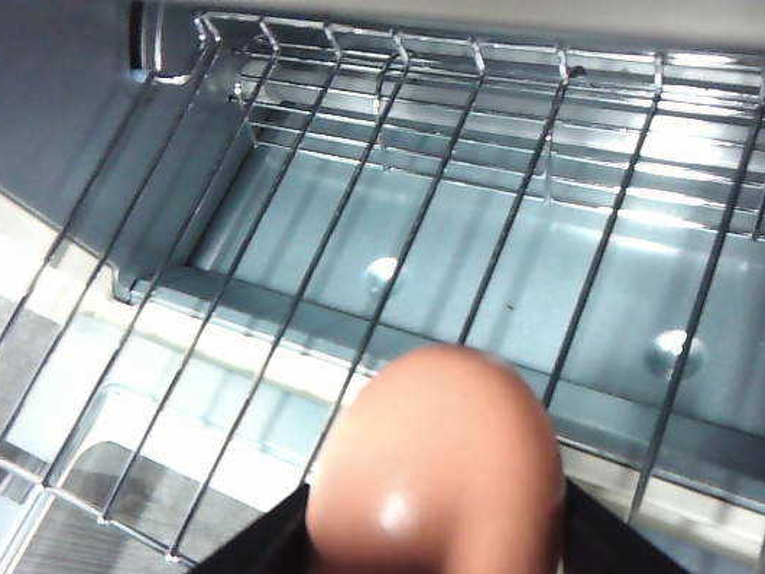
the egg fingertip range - 3.5 centimeters
